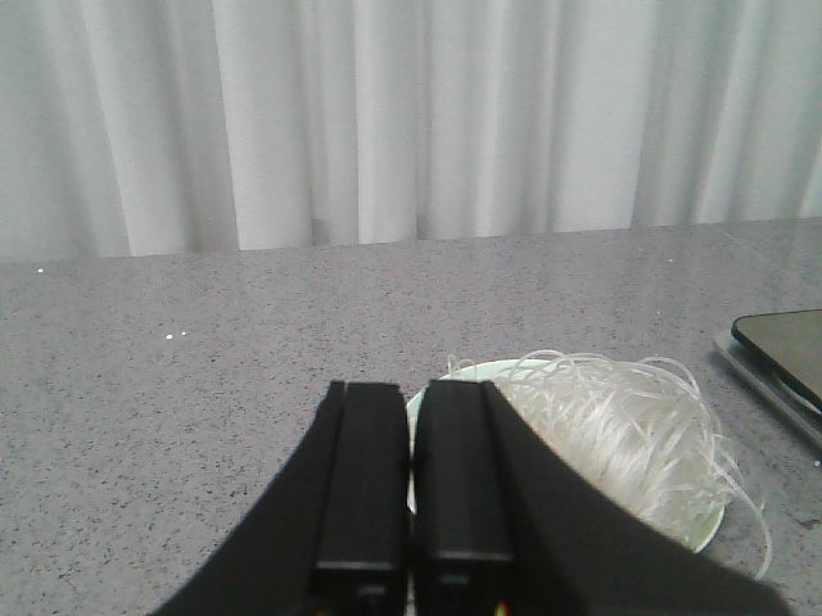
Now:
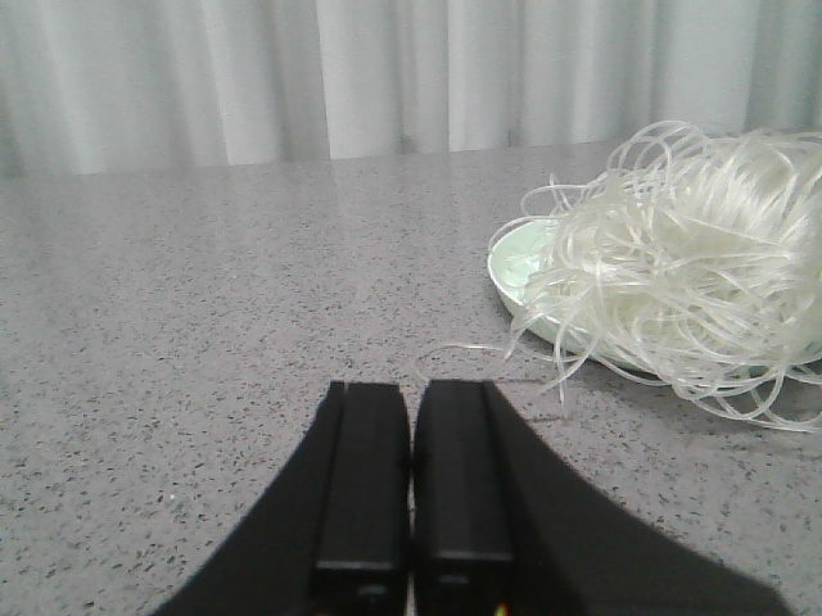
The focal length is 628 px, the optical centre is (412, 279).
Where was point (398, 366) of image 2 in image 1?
hidden
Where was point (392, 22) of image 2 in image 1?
[302, 117]
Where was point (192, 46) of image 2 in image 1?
[91, 132]
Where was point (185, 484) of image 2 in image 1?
out of view
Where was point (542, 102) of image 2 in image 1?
[449, 193]
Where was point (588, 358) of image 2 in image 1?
hidden
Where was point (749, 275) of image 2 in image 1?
hidden
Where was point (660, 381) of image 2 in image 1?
hidden
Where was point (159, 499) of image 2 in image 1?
out of view
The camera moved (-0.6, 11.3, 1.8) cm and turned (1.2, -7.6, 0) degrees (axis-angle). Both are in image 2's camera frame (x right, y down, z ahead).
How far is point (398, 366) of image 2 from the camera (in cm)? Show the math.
Match in image 1: hidden, so can't triangulate
Depth by eye ≈ 29.6 cm
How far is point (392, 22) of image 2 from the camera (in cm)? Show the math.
Match in image 1: (302, 117)
Lens distortion: small
With the camera's turn undone = (302, 117) rotated by (-1.2, 7.6, 0) degrees = (387, 133)
Disparity in y = 133 - 22 = 111 px
Pixels from centre = 133 - 279 = -146 px
Depth = (focal length · move down - pixels from centre · move ahead) / disparity = (628 · 11.3 - (-146) · 1.8) / 111 = (7096.4 - (-262.8)) / 111 = 7359.2 / 111 = 66.3 cm
